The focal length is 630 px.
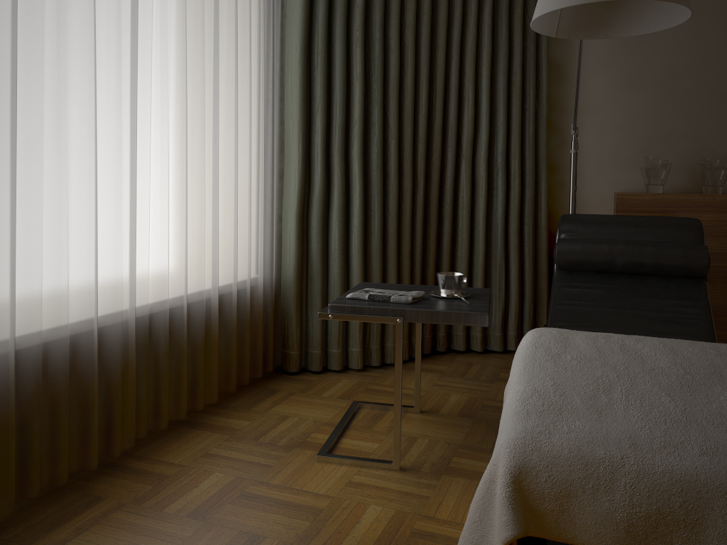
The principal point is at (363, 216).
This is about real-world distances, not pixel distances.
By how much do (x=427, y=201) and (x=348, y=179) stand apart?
0.49m

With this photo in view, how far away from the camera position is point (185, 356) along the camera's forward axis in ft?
7.53

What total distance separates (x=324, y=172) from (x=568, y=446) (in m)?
1.88

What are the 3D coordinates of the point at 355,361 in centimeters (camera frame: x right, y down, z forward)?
(-4, 70, 303)

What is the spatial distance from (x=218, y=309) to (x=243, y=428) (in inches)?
18.3

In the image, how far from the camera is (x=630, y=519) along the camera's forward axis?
1230mm

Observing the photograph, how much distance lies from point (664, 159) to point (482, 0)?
1348 mm

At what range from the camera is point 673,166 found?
348 cm

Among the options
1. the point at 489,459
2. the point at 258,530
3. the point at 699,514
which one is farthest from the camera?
the point at 489,459

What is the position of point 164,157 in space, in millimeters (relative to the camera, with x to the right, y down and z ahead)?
(-686, -203, 2160)

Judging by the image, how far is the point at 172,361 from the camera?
2284mm

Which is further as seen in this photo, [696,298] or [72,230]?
[696,298]

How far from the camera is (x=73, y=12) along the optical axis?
181 cm

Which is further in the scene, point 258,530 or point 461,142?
point 461,142

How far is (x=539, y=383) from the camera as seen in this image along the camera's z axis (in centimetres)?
150

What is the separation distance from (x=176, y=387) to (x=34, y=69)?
3.95 ft

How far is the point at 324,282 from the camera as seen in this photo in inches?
121

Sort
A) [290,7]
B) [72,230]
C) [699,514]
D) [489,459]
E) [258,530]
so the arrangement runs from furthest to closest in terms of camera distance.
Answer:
[290,7] > [489,459] > [72,230] > [258,530] > [699,514]

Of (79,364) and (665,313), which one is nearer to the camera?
(79,364)

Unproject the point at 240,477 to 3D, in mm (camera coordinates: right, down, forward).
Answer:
(-380, 808, 1933)

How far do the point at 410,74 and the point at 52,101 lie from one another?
5.97ft

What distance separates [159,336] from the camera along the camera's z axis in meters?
2.19

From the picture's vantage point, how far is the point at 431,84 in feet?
10.7
